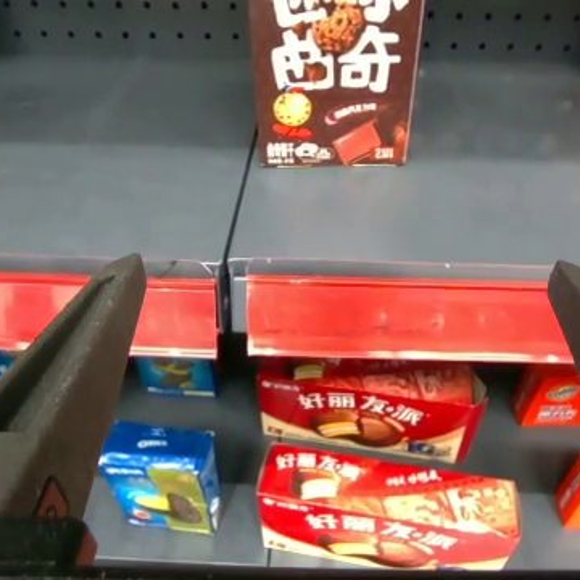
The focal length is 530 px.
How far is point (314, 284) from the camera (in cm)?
27.1
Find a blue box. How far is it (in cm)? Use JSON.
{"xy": [157, 461], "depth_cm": 49.7}
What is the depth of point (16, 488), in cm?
6.7
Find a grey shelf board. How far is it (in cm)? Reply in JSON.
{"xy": [66, 158], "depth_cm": 34.7}
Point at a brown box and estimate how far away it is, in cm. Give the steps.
Position in the image: (335, 47)
Edges: (256, 83), (413, 83)
Apparent size = 413 - 256 = 157 px
Real size: about 9.4 cm
Depth = focal length * real size / apparent size = 530 * 9.4 / 157 = 31.7 cm
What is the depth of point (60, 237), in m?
0.286
